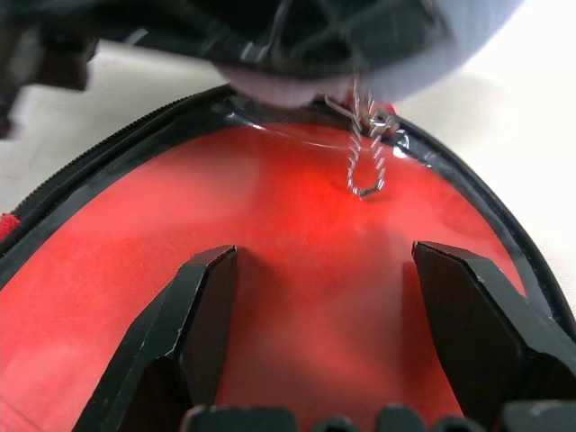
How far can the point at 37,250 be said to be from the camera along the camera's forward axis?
98mm

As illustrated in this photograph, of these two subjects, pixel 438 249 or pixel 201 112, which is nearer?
pixel 438 249

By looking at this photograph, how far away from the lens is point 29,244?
98mm

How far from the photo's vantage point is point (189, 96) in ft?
0.420

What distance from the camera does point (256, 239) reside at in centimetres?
10.9

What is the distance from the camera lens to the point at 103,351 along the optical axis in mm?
88

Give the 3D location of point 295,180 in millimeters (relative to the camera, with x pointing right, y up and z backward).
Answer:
(4, 12, -120)

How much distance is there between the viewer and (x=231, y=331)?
9.5cm

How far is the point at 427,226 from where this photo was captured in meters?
0.115

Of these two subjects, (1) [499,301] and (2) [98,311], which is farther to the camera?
(2) [98,311]

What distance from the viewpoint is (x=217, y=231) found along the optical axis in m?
0.108

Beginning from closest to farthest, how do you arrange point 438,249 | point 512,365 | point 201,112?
point 512,365 < point 438,249 < point 201,112

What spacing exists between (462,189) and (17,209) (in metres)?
0.141

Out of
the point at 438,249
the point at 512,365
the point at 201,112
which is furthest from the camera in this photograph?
the point at 201,112

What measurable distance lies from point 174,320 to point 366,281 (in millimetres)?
60

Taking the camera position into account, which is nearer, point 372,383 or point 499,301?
point 499,301

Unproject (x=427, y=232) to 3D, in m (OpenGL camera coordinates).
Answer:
(0.046, -0.006, -0.114)

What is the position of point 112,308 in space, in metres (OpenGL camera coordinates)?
(-0.045, -0.024, -0.093)

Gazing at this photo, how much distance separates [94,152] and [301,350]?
89mm

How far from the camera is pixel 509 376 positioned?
0.205 ft

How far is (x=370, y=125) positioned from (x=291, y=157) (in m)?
0.031

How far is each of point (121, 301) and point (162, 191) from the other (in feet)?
0.120

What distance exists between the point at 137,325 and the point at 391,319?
0.067 m
